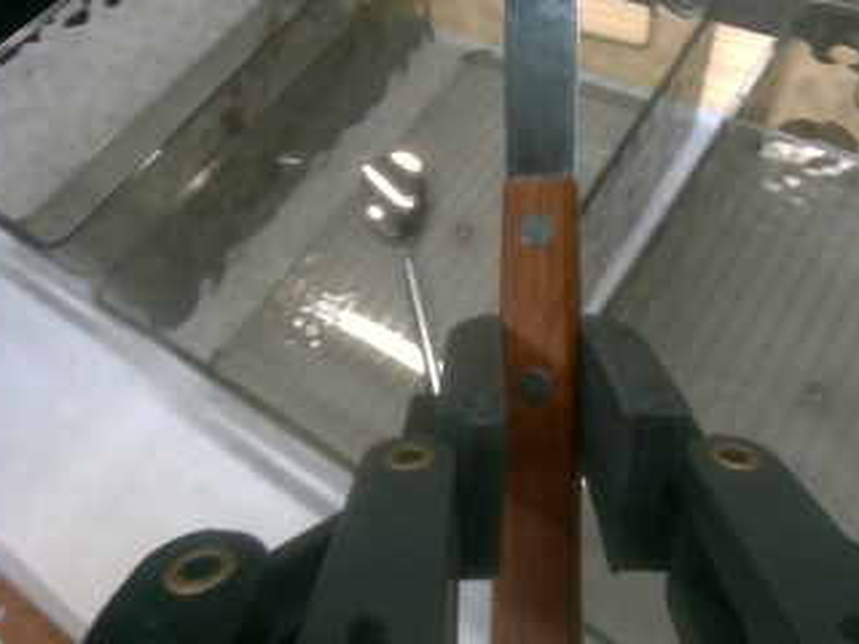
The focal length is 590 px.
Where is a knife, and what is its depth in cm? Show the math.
Position in the image: (538, 610)
Opposite edges: (504, 321), (579, 322)
Span in pixels = sqrt((579 - 504)**2 + (322 - 321)**2) = 75 px
True span ~ 1.1 cm
Depth = focal length * true span / span in pixels = 590 * 1.1 / 75 = 8.7 cm
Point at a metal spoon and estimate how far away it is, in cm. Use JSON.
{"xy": [390, 175], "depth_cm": 30.1}
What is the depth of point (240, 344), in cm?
29.2
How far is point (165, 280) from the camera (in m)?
0.250
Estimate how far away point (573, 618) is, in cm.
8.0
